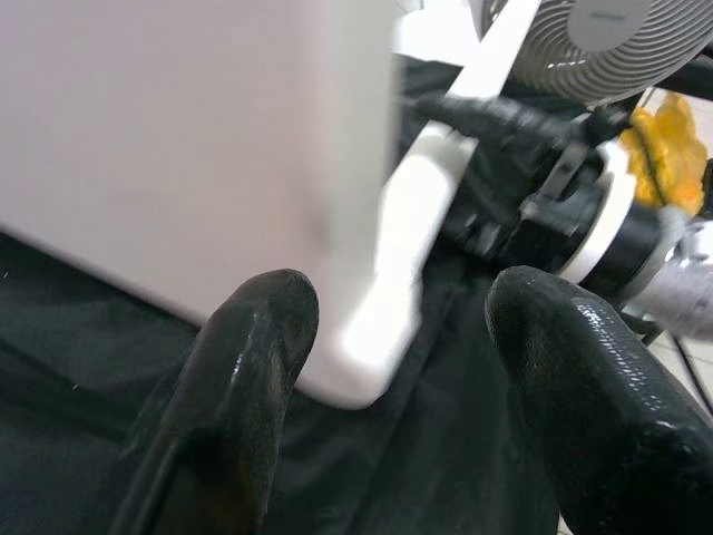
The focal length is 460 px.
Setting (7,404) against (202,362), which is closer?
(202,362)

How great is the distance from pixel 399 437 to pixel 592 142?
5.99 inches

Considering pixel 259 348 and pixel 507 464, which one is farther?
pixel 507 464

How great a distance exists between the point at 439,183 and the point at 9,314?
201 millimetres

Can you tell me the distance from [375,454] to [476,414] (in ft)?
0.153

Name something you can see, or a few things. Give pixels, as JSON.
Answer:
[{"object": "white fan", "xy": [625, 38]}]

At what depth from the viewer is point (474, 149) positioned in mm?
232

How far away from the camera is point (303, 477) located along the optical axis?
0.166 meters

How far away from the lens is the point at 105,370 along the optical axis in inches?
7.25

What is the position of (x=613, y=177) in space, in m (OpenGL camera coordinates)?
(0.120, 0.042, -0.212)

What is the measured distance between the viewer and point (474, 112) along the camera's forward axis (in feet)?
0.681

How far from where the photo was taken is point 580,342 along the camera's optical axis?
0.066 meters

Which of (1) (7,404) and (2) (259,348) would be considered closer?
(2) (259,348)

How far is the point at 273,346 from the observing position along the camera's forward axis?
71mm

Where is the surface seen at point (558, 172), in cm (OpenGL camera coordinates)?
(8.9, 4.2, -20.0)

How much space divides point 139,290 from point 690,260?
24.9 centimetres

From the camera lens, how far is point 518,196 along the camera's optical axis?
0.221 metres

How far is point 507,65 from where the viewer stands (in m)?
0.270
